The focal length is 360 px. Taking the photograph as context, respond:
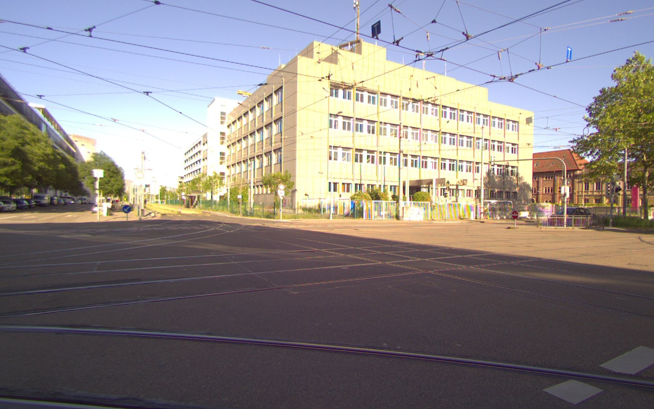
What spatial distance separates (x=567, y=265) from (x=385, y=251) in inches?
204

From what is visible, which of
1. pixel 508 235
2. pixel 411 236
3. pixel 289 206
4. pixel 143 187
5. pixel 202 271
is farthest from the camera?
pixel 289 206

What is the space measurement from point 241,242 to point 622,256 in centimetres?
1326

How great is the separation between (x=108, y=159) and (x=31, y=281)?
42631mm

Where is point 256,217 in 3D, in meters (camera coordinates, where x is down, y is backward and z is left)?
(1.45, -42.51, 8.32)

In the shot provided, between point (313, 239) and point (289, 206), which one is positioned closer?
point (313, 239)

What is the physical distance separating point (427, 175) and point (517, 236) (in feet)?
155

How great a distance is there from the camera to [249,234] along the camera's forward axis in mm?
19064

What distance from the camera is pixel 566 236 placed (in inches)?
748

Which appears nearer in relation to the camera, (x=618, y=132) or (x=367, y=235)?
(x=367, y=235)

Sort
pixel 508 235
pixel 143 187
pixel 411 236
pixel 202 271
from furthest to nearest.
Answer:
pixel 143 187
pixel 508 235
pixel 411 236
pixel 202 271

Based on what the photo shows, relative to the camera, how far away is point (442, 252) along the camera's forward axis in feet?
39.5

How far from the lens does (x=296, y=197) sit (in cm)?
5150

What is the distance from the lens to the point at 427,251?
12346 millimetres

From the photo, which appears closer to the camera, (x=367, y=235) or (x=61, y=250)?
(x=61, y=250)

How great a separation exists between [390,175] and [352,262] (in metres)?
51.8

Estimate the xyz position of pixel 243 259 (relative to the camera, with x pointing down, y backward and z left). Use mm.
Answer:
(1537, -10395, 2423)

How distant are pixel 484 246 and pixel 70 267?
13.5m

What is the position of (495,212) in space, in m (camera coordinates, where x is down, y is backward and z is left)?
(1.00, -46.61, -21.89)

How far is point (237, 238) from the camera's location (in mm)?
16750

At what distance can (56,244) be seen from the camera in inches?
557

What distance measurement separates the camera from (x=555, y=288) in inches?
270

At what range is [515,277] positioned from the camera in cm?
780
